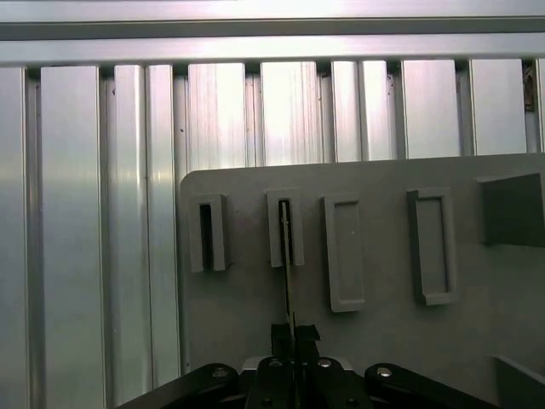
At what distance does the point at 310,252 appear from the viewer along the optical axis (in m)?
0.174

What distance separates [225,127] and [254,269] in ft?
0.257

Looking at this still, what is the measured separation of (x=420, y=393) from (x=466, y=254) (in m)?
0.105

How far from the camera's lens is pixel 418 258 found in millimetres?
171

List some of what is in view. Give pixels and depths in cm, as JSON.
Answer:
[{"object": "ram", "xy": [289, 256], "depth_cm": 15.6}]

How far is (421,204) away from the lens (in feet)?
0.558

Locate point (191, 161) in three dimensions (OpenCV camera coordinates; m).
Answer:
(-0.043, -0.026, 0.183)

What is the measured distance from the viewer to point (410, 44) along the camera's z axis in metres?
0.189

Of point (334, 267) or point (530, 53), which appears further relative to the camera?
point (530, 53)

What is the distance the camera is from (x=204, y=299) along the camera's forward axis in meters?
0.174

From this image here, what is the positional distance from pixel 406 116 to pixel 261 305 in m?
0.131

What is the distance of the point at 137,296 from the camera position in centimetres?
17.9

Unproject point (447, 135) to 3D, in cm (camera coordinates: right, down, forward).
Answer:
(9.9, -4.1, 18.8)

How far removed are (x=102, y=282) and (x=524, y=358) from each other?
0.228 metres

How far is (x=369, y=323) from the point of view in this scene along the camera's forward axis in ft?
0.574

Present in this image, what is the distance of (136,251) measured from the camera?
0.180 metres
